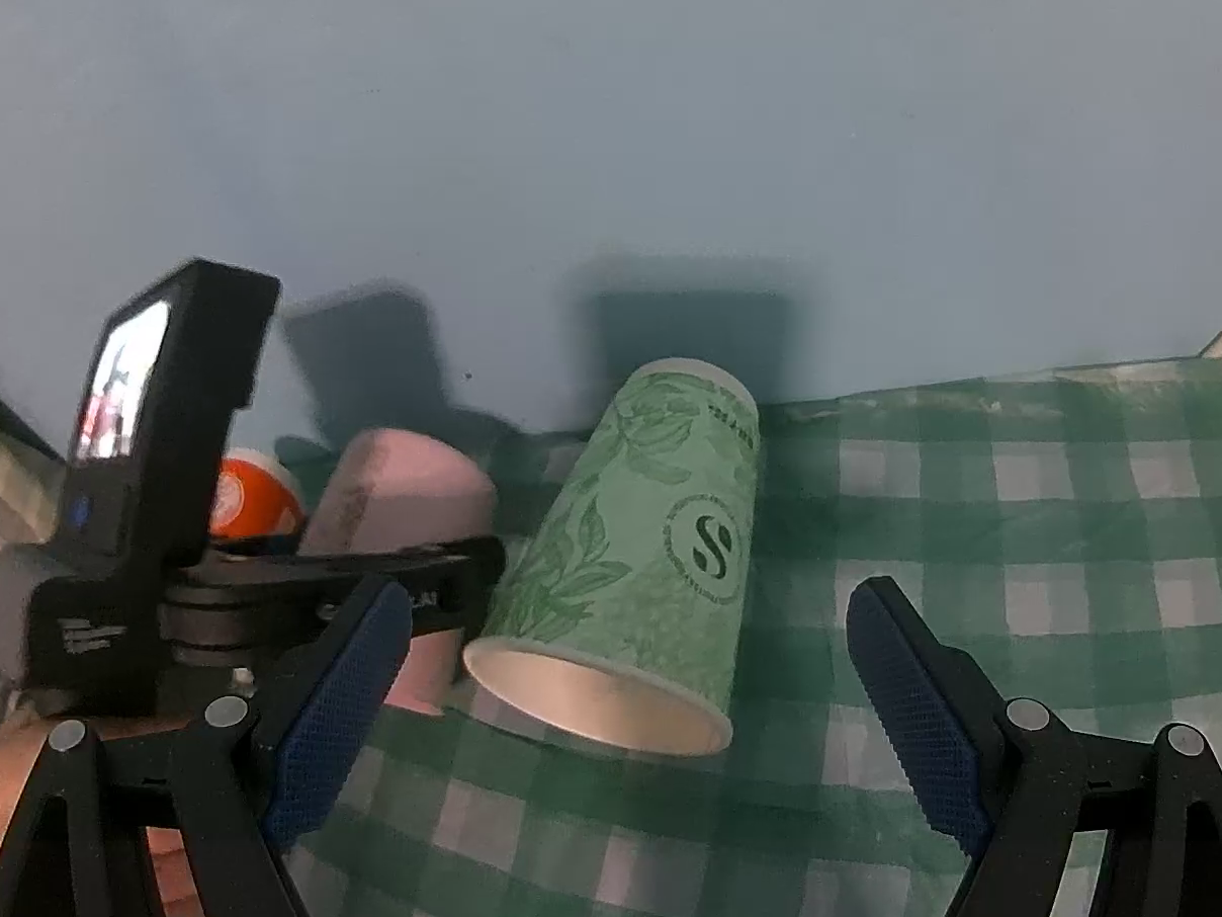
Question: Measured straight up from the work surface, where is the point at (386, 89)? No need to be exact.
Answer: It's 0.19 metres up.

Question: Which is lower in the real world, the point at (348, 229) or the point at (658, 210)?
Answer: The point at (658, 210) is lower.

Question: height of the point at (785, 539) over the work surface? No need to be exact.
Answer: It's 0.00 metres up.

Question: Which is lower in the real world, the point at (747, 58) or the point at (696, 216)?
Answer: The point at (696, 216) is lower.

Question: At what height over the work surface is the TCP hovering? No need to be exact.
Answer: I'd estimate 0.11 metres.

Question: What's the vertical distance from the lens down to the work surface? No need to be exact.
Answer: The camera is at 0.23 metres.

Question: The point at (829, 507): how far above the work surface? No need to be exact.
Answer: Its height is 0.00 metres.

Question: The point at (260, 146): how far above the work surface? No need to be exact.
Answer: Its height is 0.19 metres.

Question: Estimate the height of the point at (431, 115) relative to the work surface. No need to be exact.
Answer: It's 0.17 metres up.

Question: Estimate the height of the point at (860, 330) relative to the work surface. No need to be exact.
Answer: Its height is 0.04 metres.

